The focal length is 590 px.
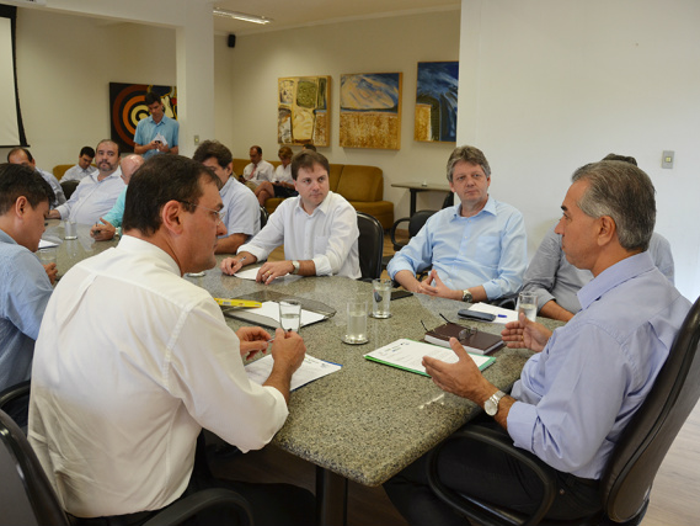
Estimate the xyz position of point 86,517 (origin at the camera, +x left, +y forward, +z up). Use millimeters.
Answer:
(520, 1178, -503)

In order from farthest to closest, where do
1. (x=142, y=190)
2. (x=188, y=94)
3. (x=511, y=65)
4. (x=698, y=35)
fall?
(x=188, y=94)
(x=511, y=65)
(x=698, y=35)
(x=142, y=190)

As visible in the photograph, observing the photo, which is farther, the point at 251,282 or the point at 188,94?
the point at 188,94

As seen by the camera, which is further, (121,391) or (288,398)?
(288,398)

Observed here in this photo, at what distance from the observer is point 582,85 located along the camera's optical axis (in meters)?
4.00

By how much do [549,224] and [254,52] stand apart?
7.69m

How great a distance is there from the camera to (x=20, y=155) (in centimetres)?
546

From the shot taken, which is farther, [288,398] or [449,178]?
[449,178]

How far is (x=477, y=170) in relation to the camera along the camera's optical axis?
2.77 meters

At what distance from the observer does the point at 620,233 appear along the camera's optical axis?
53.7 inches

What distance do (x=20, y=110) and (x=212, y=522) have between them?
818 centimetres

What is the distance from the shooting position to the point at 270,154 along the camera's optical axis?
10377 mm

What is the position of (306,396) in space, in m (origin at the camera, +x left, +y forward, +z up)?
(0.10, 1.42, -0.32)

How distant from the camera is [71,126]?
8.58m

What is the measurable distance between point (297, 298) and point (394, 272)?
2.47ft

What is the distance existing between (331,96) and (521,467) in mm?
8473

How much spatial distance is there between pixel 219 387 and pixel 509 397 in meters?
0.70

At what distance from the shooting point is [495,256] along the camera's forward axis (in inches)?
111

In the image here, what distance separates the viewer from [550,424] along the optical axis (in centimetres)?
126

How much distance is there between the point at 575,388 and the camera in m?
1.22

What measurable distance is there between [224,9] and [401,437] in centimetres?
783

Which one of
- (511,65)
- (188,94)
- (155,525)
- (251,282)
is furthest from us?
(188,94)

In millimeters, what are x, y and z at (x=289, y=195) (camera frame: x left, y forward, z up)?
(908, 8936, 1022)
